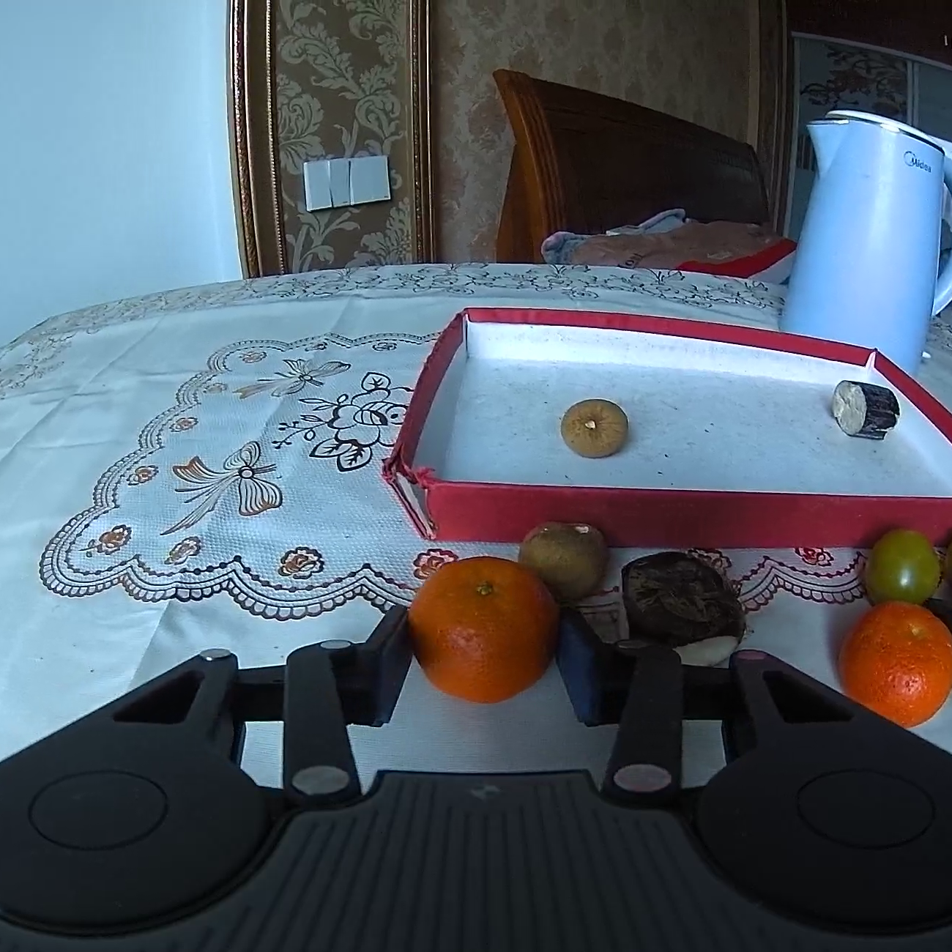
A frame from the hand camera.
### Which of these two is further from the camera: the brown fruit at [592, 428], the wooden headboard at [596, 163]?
The wooden headboard

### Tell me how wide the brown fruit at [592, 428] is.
Approx. 3.2cm

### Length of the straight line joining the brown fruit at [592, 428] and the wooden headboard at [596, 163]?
Approx. 127.9cm

